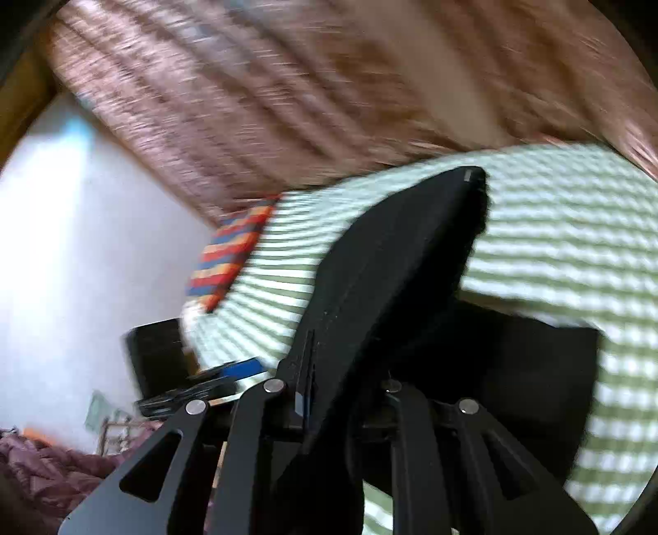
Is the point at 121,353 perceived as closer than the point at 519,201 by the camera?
No

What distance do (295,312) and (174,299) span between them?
5.520 ft

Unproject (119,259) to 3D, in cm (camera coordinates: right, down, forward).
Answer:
(-150.3, -11.7, 136.0)

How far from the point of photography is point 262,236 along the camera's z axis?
0.747 metres

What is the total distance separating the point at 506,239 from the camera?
0.248 metres

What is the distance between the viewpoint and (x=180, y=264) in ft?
5.551

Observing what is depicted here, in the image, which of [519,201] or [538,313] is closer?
[538,313]

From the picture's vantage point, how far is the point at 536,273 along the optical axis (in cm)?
20.2

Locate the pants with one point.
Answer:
[395,264]

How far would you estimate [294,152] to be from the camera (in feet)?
1.808

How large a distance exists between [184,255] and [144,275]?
0.361 metres

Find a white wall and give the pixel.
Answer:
(74, 247)

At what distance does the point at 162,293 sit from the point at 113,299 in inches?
16.44

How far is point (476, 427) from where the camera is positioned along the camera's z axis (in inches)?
2.16

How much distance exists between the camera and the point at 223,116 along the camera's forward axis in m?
0.489

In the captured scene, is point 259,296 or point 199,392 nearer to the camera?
point 199,392

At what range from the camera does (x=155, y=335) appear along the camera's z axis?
24.6 cm

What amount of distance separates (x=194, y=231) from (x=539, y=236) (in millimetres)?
2018

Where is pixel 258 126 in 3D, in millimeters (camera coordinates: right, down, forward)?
(-162, -346, 498)
